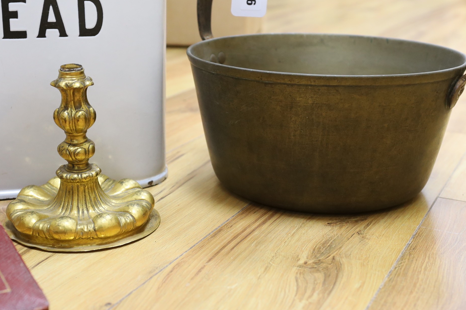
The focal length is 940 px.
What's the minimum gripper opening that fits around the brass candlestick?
Maybe 118 mm.
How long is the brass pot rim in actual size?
About 226 mm, I think.
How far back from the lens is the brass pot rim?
That's 769 mm.
